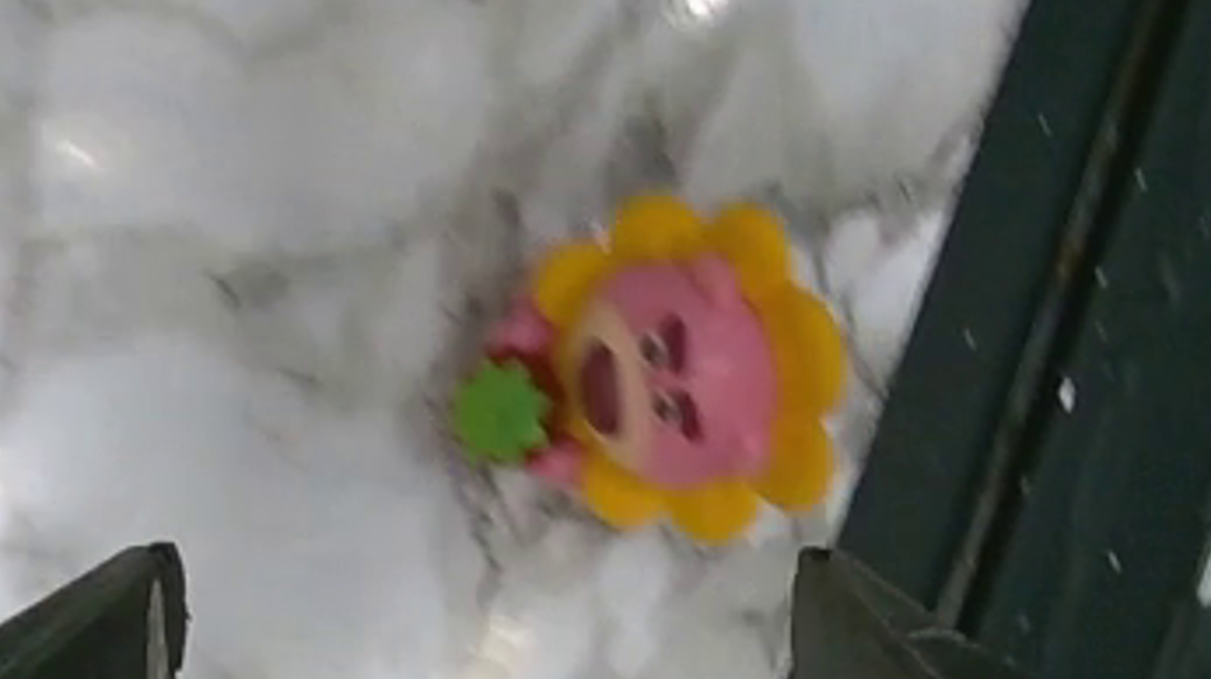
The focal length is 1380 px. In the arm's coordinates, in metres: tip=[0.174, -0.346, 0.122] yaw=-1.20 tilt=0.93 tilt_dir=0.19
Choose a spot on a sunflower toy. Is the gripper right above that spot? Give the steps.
Sunflower toy: at (659, 376)
Where the gripper would land: (373, 530)
Offset right in the image ≈ 0.039 m
Offset up in the image ≈ 0.026 m
Image right, in the arm's axes = (cos(yaw), sin(yaw)) = (cos(-1.20), sin(-1.20)) = (0.362, -0.932)
Image up, in the arm's axes = (-sin(yaw), cos(yaw)) = (0.932, 0.362)
Move = offset right × image right + offset up × image up = 0.039 × (0.362, -0.932) + 0.026 × (0.932, 0.362) = (0.038, -0.027) m
New position = tip + move = (0.174, -0.346) + (0.038, -0.027) = (0.212, -0.373) m
Distance to move = √(0.038² + (-0.027)²) = 0.047 m
Lined up (within 0.02 m)? 0.047 ≥ 0.02, so no
